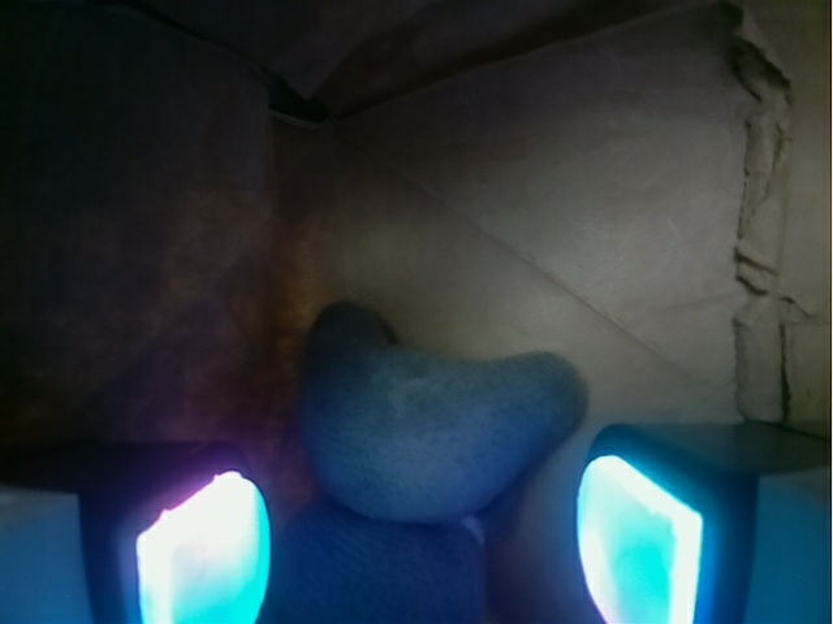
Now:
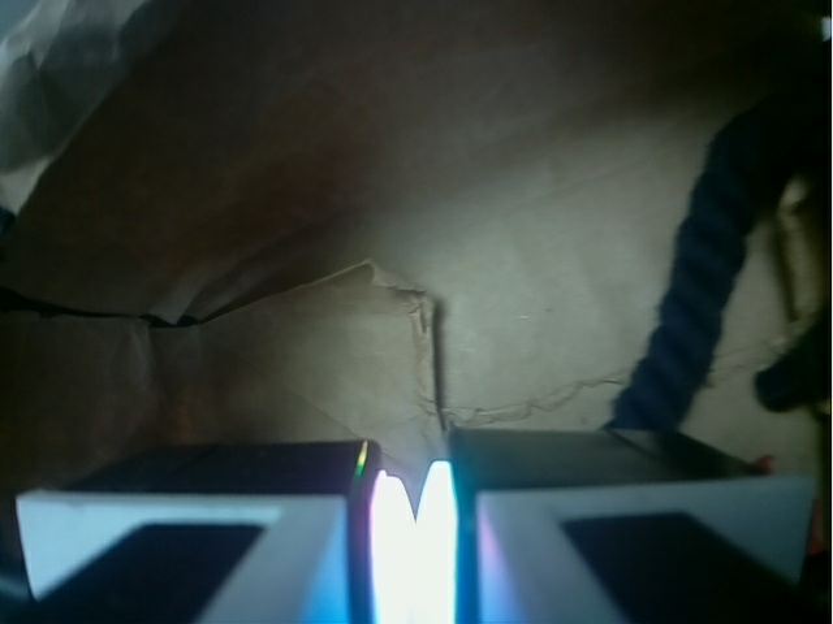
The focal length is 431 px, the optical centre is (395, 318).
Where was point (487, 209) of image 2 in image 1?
out of view
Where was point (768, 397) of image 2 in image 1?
out of view
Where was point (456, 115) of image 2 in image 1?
out of view
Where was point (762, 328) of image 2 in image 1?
out of view
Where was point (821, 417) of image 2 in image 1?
out of view
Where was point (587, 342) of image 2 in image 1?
out of view
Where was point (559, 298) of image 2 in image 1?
out of view
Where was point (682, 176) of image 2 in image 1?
out of view
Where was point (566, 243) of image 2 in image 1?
out of view
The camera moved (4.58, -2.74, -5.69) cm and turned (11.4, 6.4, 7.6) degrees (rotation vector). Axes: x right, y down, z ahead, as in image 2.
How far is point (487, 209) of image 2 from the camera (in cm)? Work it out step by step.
Match in image 1: out of view, so can't triangulate
Estimated depth ≈ 13.7 cm
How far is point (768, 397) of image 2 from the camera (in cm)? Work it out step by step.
Match in image 1: out of view, so can't triangulate
Estimated depth ≈ 10.8 cm
